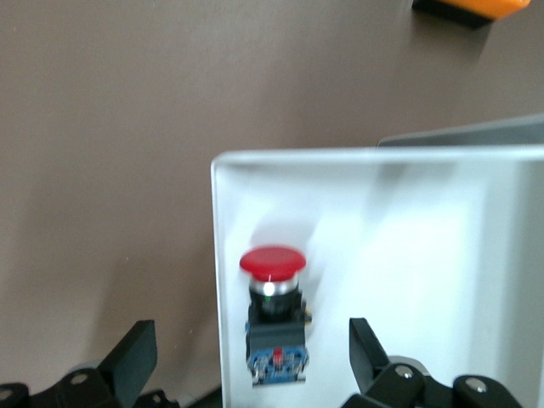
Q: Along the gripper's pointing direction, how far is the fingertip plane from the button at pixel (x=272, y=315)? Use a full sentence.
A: The along-axis distance from the fingertips to the button at pixel (x=272, y=315) works out to 2.6cm.
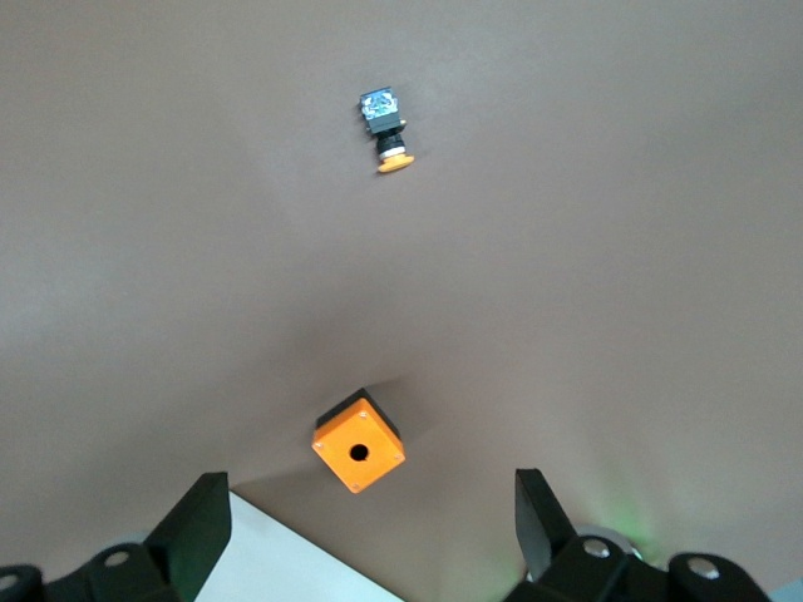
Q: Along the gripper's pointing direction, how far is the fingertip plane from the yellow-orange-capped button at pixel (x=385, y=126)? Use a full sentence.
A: The along-axis distance from the fingertips to the yellow-orange-capped button at pixel (x=385, y=126) works out to 35.3cm.
